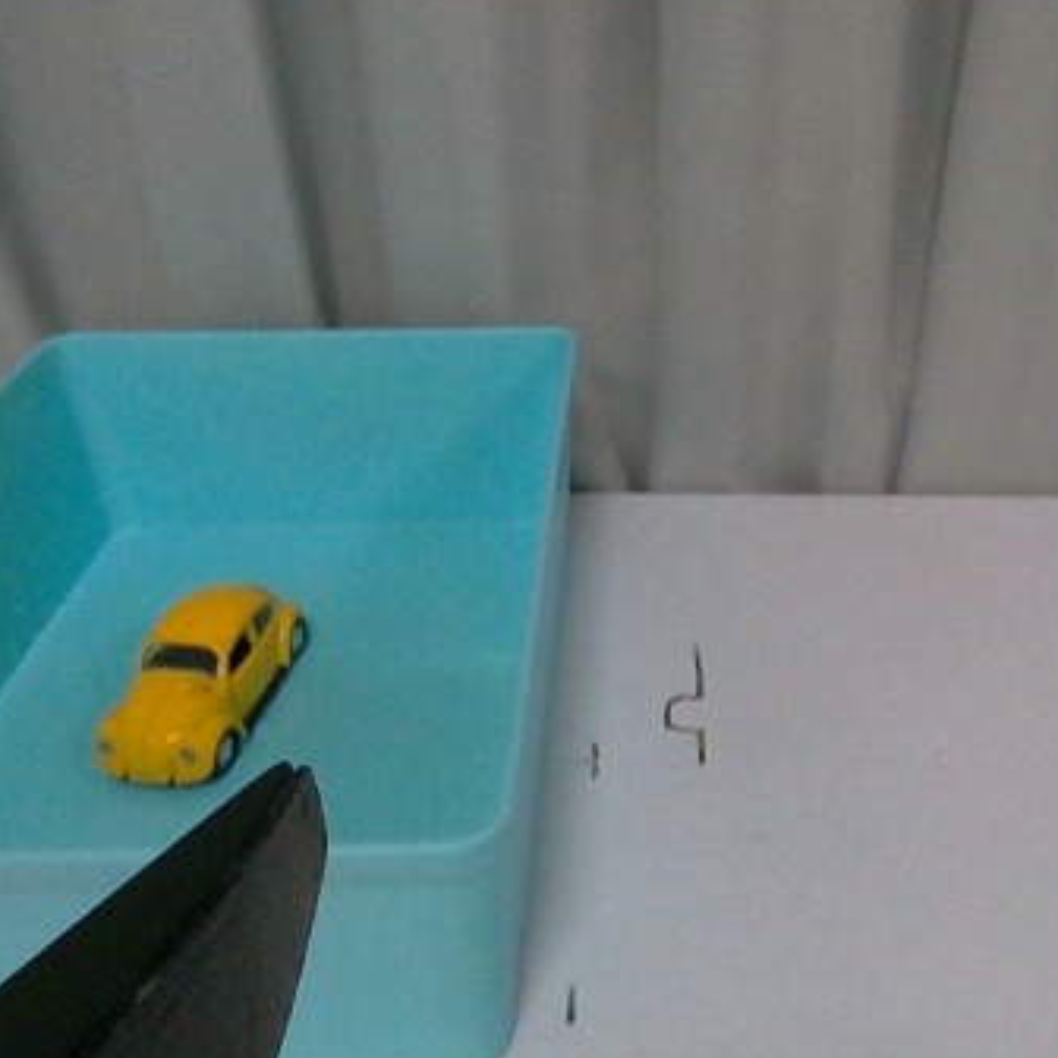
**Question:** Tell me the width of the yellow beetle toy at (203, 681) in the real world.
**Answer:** 4.5 centimeters

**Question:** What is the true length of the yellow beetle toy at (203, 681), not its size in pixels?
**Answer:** 8.2 centimeters

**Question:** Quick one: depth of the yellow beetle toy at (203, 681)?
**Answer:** 44.6 centimeters

